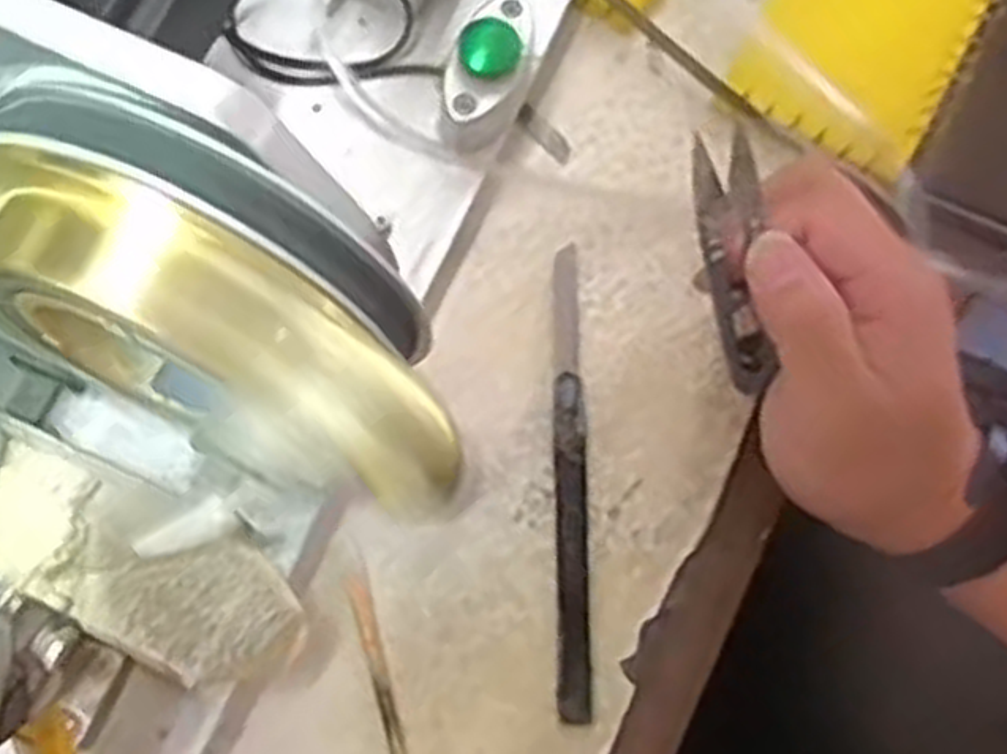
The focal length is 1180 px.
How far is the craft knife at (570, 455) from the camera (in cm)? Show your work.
Opposite edges: (564, 247), (576, 727)
Real size across the view ≈ 17.9 cm
Size in pixels = √((576 - 564)² + (727 - 247)²) = 480 px
Depth = focal length × real size / size in pixels = 1180 × 17.9 / 480 = 44.0 cm
